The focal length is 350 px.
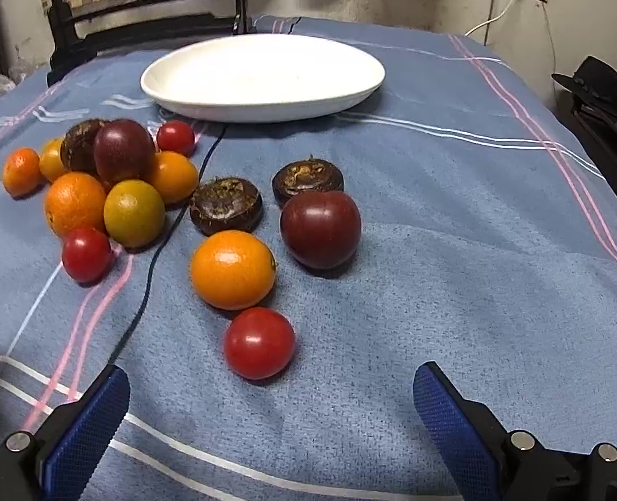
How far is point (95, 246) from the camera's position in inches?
6.52

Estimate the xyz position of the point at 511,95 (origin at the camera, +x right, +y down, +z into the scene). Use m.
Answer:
(0.278, -0.209, 0.389)

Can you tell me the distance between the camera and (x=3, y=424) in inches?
4.12

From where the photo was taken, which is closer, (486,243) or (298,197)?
(298,197)

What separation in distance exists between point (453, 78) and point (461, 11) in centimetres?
81.1

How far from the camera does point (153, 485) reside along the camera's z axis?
4.19 inches

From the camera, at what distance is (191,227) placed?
0.207m

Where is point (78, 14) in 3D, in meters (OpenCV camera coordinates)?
(-0.886, -0.979, 0.959)

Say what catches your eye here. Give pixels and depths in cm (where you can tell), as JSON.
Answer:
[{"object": "plum", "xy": [320, 228], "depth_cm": 16.7}, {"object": "red tomato", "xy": [259, 342], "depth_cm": 13.4}, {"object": "plate", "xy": [263, 77], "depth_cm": 37.6}, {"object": "thin black cable", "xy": [150, 273]}]

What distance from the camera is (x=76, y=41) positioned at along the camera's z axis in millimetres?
467

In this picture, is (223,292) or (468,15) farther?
(468,15)

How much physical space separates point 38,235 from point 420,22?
123.3 cm

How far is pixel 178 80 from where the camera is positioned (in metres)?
0.360

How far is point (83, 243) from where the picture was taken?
0.163 meters

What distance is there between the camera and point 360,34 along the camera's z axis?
564 millimetres

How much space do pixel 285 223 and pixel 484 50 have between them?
24.85 inches

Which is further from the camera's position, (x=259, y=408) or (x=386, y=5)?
(x=386, y=5)

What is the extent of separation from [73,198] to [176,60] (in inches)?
11.28
